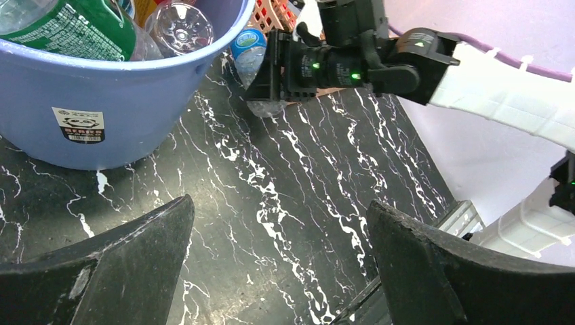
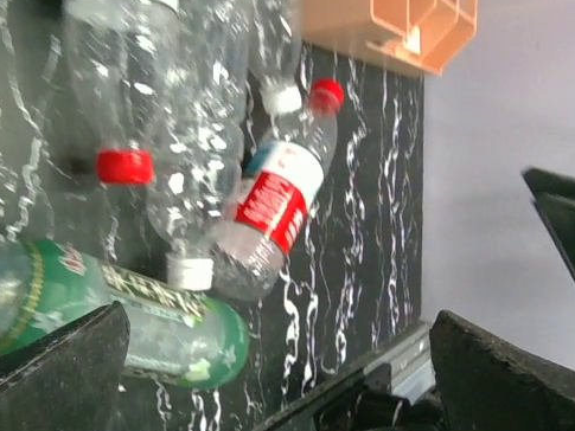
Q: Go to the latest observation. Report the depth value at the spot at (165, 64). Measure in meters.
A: 0.313 metres
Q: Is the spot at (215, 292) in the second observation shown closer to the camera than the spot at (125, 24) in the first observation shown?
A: no
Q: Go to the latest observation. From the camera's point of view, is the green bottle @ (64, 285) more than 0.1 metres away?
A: yes
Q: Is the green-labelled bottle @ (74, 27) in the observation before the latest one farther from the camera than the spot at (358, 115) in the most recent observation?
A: no
